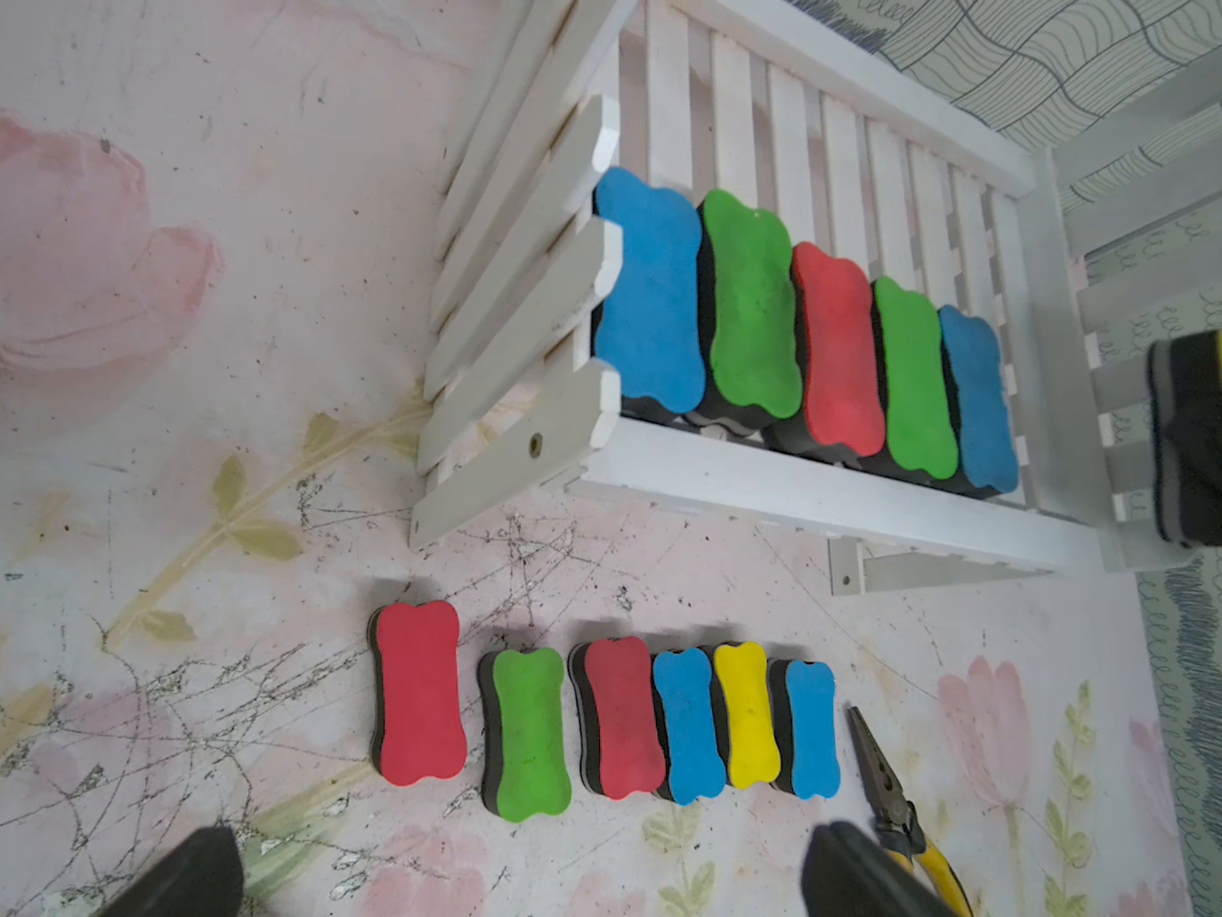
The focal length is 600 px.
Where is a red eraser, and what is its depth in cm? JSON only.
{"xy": [412, 632], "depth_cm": 26.1}
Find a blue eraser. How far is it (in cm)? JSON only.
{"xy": [650, 313], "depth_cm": 17.5}
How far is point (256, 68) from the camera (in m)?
0.30
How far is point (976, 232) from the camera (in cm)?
29.9
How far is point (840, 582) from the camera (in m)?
0.40
